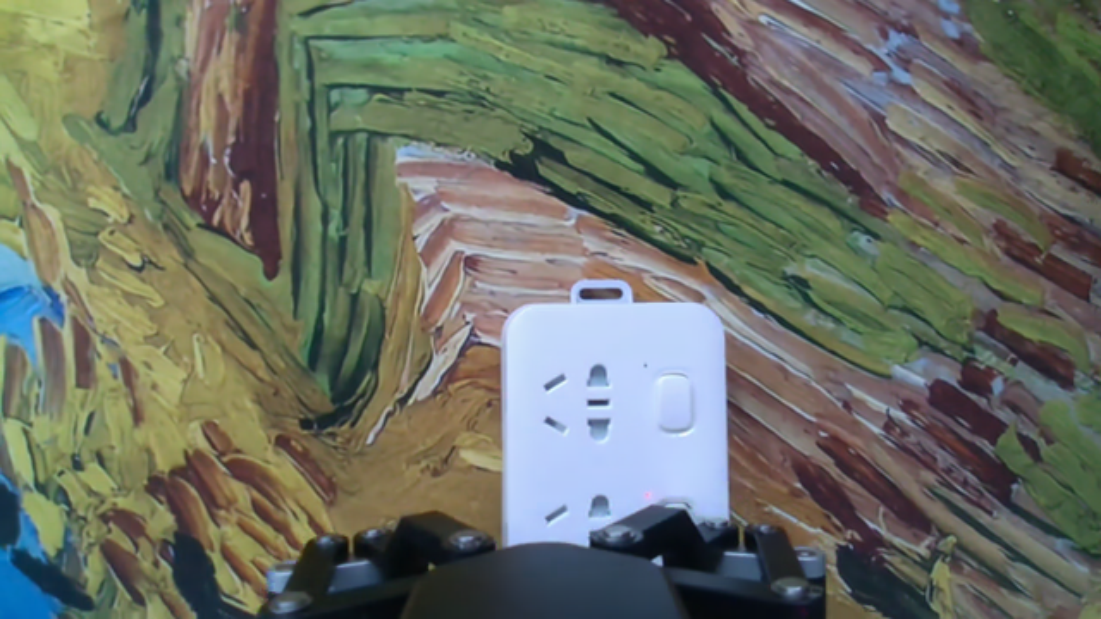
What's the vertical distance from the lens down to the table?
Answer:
It's 10.7 in up.
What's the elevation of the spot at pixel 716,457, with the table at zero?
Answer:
Its height is 1.2 in.
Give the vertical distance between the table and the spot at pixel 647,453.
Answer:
It's 1.2 in up.
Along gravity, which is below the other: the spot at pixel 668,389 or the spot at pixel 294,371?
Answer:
The spot at pixel 294,371 is lower.
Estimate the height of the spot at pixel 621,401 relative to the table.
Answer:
It's 1.2 in up.
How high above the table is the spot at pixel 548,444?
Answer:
It's 1.2 in up.
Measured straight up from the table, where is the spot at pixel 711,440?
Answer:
Its height is 1.2 in.
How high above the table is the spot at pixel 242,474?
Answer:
It's 0.0 in up.
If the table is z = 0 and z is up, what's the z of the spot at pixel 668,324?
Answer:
Its height is 1.1 in.
